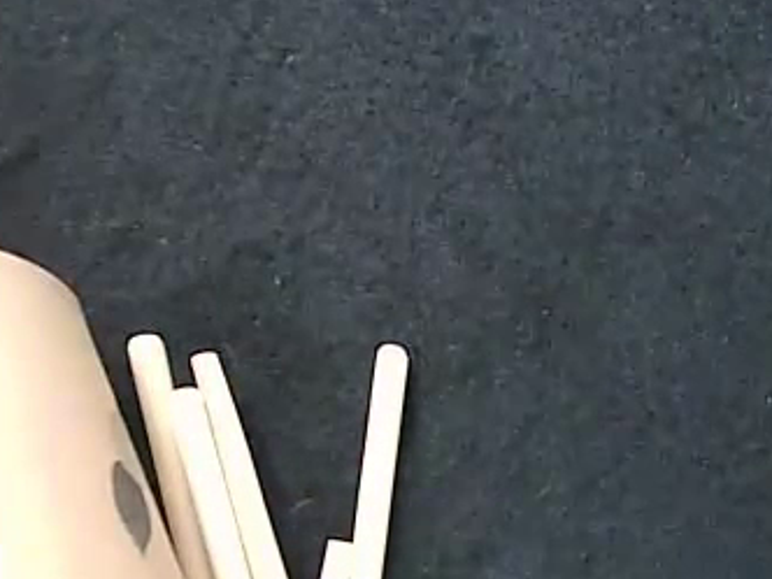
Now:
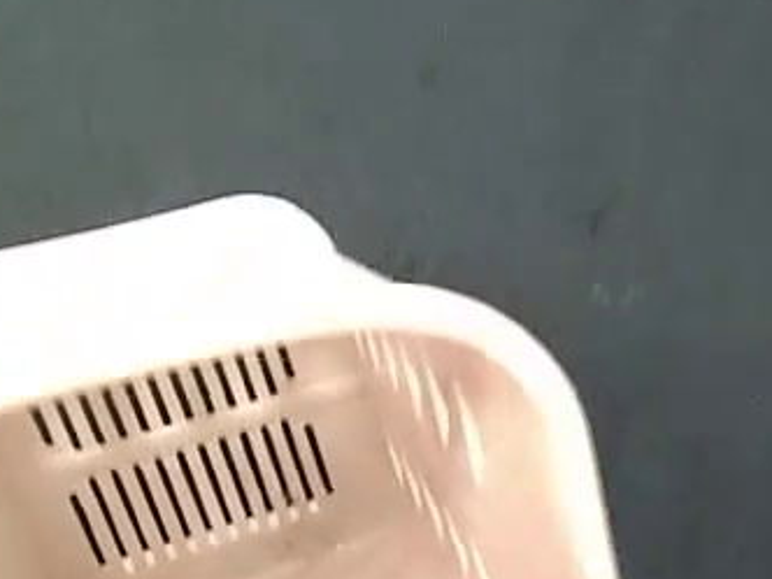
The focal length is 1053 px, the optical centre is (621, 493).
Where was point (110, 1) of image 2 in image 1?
out of view
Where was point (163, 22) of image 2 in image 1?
out of view
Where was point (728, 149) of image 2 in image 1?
out of view
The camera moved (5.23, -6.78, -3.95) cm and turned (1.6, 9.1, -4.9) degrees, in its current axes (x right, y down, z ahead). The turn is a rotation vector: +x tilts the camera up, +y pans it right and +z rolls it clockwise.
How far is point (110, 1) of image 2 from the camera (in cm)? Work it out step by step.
Match in image 1: out of view, so can't triangulate
Depth by eye ~ 24.8 cm
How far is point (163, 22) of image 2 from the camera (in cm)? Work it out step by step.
Match in image 1: out of view, so can't triangulate
Depth by eye ~ 25.0 cm
